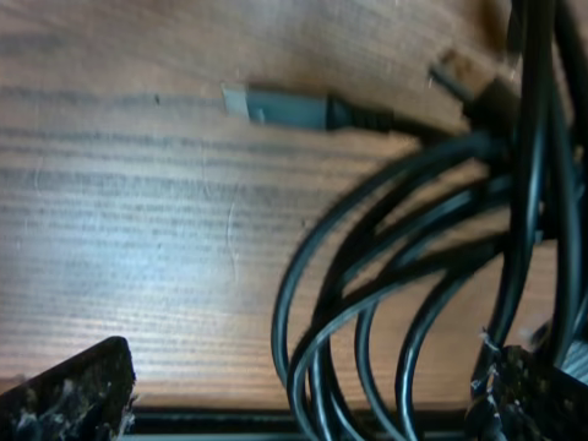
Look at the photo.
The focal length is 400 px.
Is the surface at <294, 108> nearer to the point the photo was taken from than the surface at <90, 401>? Reply YES or NO.
Answer: NO
Would the surface at <290, 422> be farther from the viewpoint than the surface at <463, 128>? Reply YES or NO.
Answer: YES
Relative to the camera, is the surface at <136, 123> nearer than the surface at <67, 348>? Reply YES or NO.
Answer: YES
distance camera the surface at <199, 147>
In inches, please. A rough figure will do.
Answer: ~7 inches
I'm wondering how far the surface at <290, 422> is from the surface at <294, 108>. In inches, please. A rough figure will do.
Answer: ~9 inches
